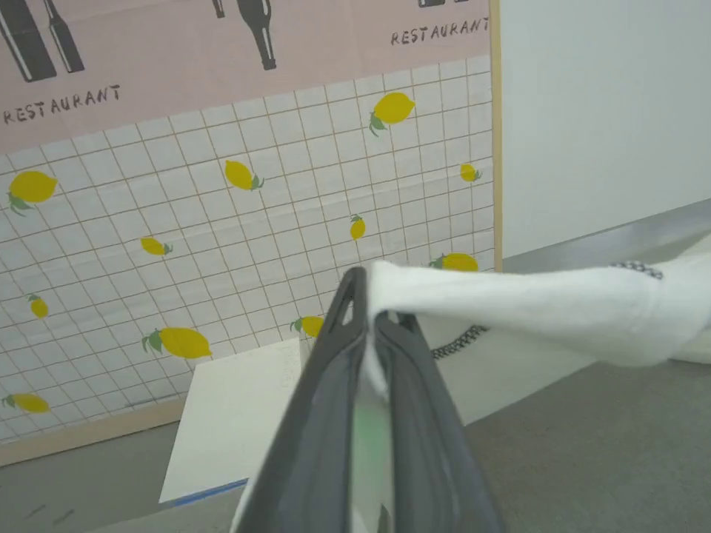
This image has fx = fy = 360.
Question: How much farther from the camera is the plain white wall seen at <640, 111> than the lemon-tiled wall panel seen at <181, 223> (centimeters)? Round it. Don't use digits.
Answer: twenty-eight centimetres

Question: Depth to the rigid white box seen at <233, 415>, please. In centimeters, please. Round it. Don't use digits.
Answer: sixty-three centimetres

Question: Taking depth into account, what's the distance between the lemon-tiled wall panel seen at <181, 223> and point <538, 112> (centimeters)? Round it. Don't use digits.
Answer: eighty-three centimetres

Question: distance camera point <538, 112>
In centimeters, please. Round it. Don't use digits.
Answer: eighty-five centimetres

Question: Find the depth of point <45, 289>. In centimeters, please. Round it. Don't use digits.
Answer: sixty-two centimetres

